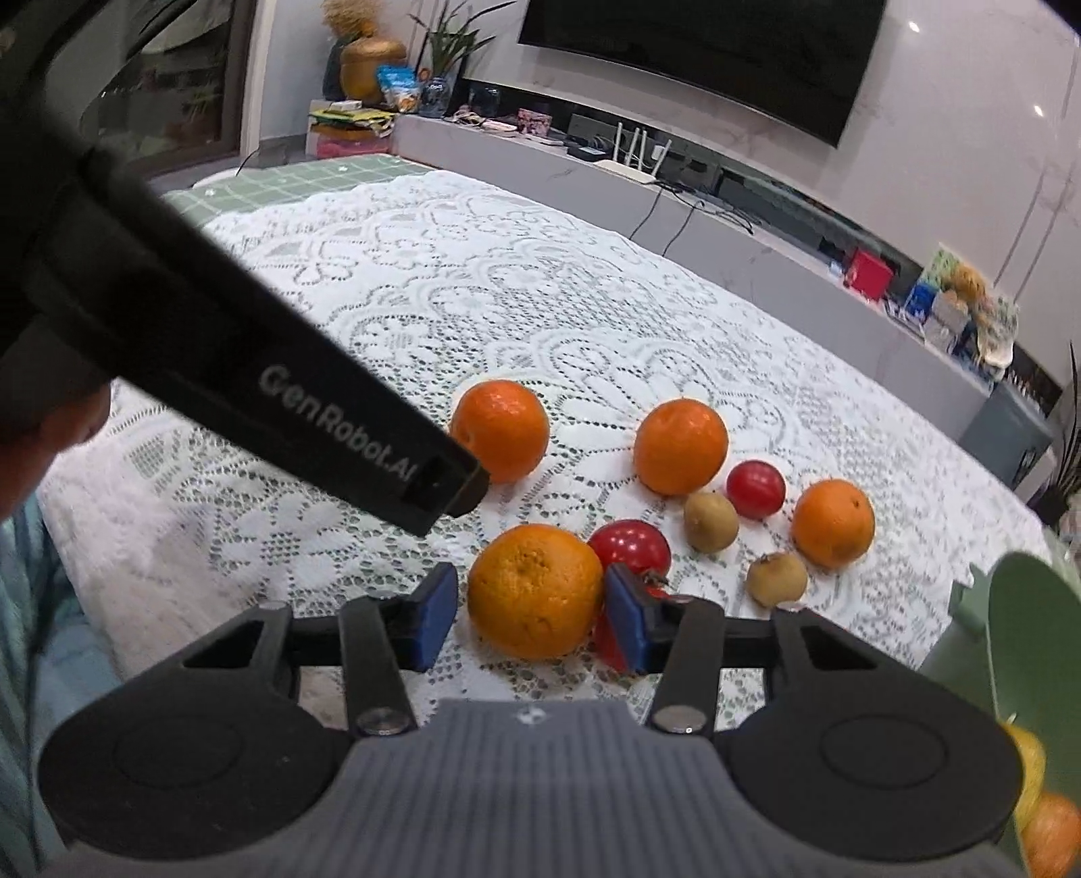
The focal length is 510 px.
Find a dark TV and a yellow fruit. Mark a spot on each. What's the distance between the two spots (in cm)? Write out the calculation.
Dark TV: pixel (790, 59), depth: about 105.3 cm
Yellow fruit: pixel (534, 596), depth: about 13.9 cm
Difference in the image plane: about 149.7 cm
Depth difference = 105.3 - 13.9 = 91.4 cm
Total distance = sqrt(difference in the image plane^2 + depth difference^2) = sqrt(149.7^2 + 91.4^2) = 175.4 cm
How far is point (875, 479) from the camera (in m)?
0.314
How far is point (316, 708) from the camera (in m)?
0.133
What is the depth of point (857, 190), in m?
1.236
